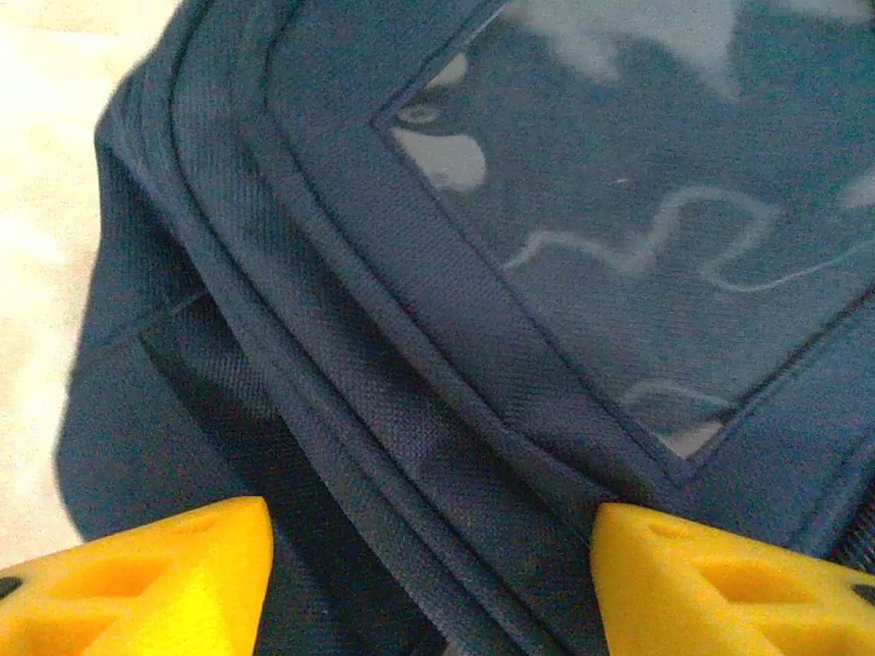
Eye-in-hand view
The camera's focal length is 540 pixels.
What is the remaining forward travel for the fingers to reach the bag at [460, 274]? About 3 cm.
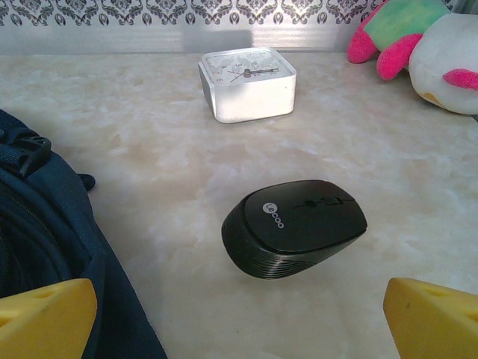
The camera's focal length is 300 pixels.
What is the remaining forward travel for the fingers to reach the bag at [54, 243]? About 5 cm.
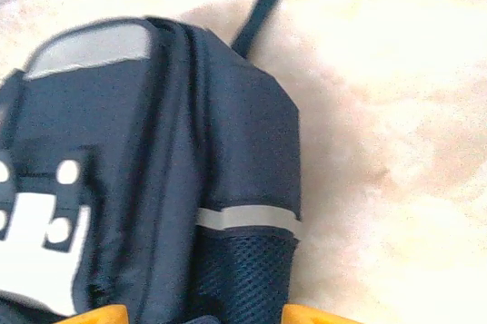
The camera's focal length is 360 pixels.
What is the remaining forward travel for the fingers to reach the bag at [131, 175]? About 11 cm.
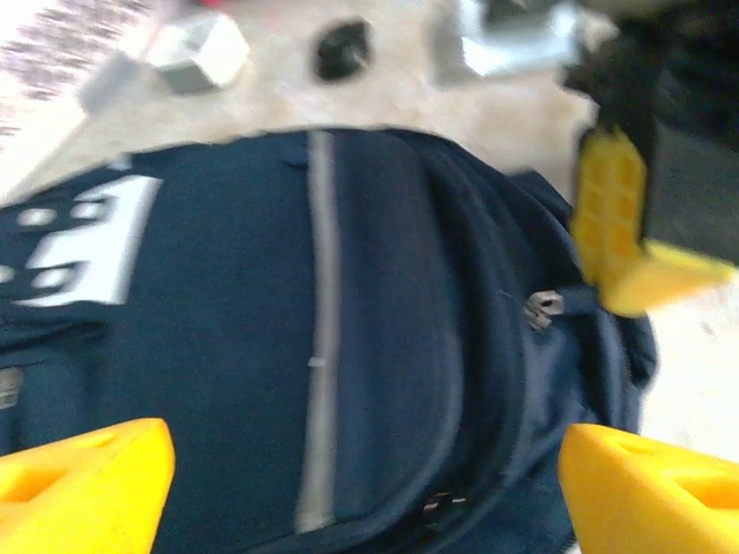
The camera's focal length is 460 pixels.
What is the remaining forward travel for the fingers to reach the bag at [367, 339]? About 8 cm.
